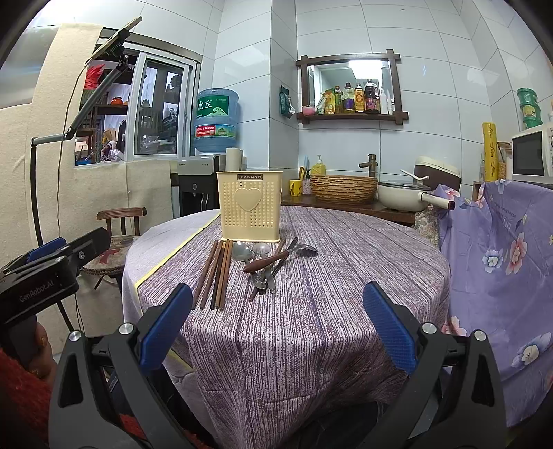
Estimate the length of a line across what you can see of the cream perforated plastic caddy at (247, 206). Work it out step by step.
Physical span ~ 13.1 cm
Edges: (219, 206), (280, 207)
Span in pixels = sqrt((280 - 219)**2 + (207 - 206)**2) = 61 px
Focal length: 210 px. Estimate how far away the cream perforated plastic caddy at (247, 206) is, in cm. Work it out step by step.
Distance from the camera = focal length * physical span / span in pixels = 210 * 13.1 / 61 = 45.1 cm
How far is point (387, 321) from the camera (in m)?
0.082
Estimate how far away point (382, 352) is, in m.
0.193
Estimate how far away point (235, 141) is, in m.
1.253
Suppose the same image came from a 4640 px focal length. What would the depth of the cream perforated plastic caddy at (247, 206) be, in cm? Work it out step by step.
Distance from the camera = focal length * physical span / span in pixels = 4640 * 13.1 / 61 = 996.5 cm
